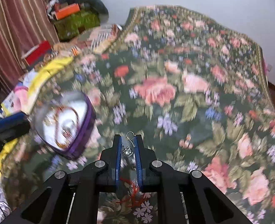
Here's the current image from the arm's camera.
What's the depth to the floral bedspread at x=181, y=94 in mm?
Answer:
Approx. 188 millimetres
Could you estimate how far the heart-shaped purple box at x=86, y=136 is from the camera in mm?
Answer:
Approx. 168 millimetres
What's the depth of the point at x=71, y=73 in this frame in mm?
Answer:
Approx. 263 millimetres
